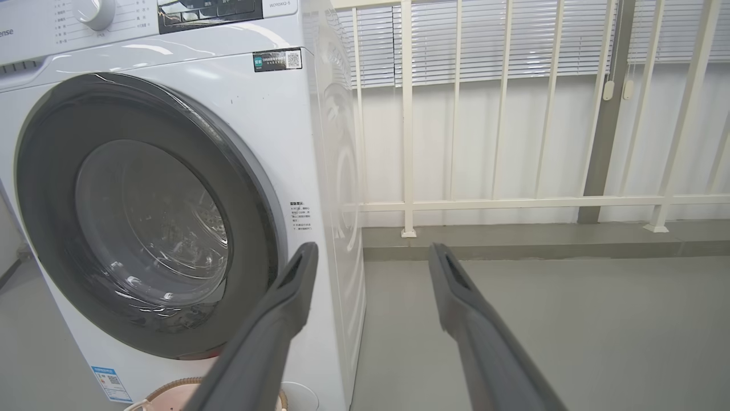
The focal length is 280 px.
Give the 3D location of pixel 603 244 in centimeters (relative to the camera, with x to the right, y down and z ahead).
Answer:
(104.6, 7.2, 119.0)

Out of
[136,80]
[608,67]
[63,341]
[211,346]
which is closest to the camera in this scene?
[136,80]

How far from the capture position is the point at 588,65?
116.5cm

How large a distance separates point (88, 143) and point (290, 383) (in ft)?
1.769

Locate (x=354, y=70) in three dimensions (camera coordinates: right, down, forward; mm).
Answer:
(-35, -734, 1314)

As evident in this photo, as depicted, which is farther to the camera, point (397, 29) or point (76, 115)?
point (397, 29)

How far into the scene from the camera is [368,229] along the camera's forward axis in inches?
60.62

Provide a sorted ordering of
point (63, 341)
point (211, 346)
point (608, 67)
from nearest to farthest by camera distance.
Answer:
point (211, 346) → point (63, 341) → point (608, 67)

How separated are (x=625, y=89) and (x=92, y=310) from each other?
1.940 metres

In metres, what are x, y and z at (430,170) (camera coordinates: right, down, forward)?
(0.347, -0.289, 1.438)

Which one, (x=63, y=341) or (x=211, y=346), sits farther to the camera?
(x=63, y=341)

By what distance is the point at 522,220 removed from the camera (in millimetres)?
1467

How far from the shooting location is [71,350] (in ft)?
2.907

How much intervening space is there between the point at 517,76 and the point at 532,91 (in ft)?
0.356

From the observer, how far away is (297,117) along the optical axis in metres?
0.388

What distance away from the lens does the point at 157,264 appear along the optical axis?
568 mm

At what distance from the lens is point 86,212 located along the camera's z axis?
500 mm

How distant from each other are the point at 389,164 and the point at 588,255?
997 millimetres

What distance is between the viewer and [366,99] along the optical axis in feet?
4.490

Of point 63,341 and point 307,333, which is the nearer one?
point 307,333

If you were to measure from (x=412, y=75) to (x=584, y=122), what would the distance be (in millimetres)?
821

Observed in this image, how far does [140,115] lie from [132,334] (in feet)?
1.348

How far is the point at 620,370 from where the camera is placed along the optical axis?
667 millimetres
